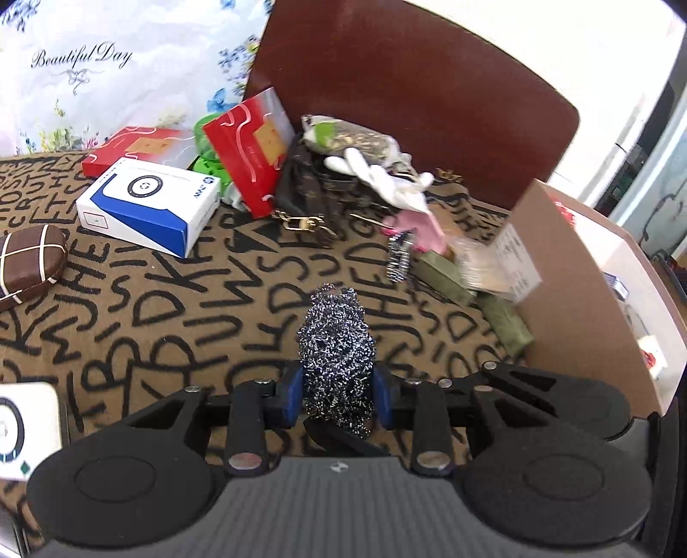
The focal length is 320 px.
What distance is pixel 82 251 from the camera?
0.20m

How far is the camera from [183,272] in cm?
22.9

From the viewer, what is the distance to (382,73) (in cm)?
31.3

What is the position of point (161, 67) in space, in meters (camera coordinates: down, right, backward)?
(-0.257, -0.204, -0.257)

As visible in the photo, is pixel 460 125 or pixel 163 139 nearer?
pixel 163 139

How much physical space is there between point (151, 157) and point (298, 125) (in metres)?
0.18

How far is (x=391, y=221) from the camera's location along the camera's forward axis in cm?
33.1

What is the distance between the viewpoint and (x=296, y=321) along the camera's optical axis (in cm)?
23.4

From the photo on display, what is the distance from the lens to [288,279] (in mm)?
258

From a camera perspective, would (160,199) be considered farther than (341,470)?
Yes

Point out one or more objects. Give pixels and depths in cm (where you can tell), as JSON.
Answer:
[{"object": "flowery bag", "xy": [107, 65]}, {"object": "steel wool ball", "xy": [337, 360], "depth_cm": 13.3}, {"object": "white glove", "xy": [382, 180], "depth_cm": 31.4}, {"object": "dark brown board", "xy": [407, 94], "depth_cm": 33.6}]

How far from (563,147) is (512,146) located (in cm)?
11.3

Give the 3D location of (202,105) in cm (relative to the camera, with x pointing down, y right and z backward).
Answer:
(-21.9, -16.2, -30.7)

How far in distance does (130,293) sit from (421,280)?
0.25m

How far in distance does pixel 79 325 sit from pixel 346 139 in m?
0.30

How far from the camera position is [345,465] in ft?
0.20

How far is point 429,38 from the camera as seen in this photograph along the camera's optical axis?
27.8 cm

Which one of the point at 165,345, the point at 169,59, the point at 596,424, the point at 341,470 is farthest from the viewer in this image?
the point at 169,59
